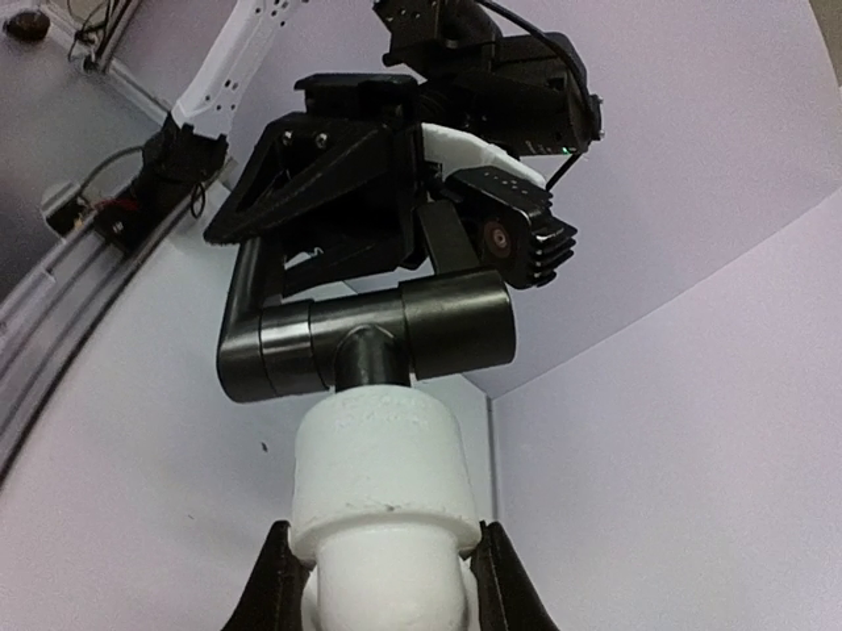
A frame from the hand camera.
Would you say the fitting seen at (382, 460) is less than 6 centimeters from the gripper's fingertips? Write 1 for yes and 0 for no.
1
